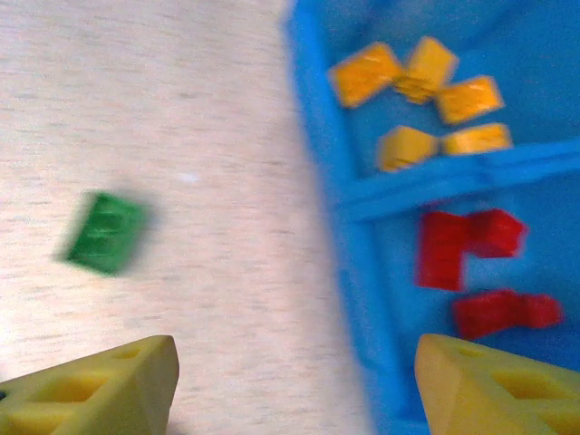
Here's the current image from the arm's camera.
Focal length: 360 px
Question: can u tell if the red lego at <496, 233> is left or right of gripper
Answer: right

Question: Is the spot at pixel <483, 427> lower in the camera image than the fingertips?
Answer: yes

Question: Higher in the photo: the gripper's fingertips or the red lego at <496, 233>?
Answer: the red lego at <496, 233>

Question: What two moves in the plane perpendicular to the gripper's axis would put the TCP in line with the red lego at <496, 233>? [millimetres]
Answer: 168 millimetres right, 67 millimetres down

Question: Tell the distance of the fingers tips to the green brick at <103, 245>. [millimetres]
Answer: 172 millimetres

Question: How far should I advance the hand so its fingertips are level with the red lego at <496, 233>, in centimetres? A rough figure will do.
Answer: 19 centimetres

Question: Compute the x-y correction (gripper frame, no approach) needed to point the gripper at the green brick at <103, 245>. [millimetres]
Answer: 118 millimetres left, 37 millimetres down

